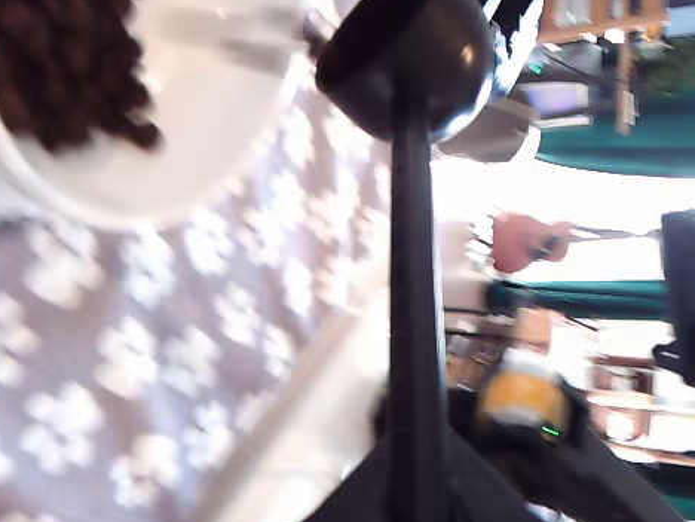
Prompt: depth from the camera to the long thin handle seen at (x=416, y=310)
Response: 4.7 inches.

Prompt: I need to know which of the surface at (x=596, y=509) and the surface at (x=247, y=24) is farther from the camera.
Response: The surface at (x=596, y=509).

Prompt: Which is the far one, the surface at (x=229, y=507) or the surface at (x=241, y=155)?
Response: The surface at (x=229, y=507).

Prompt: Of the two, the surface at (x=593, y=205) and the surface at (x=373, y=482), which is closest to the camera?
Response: The surface at (x=373, y=482).

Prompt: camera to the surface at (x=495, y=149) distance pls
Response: 121.4 inches.

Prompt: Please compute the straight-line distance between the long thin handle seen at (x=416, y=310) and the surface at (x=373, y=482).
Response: 1.3 inches.

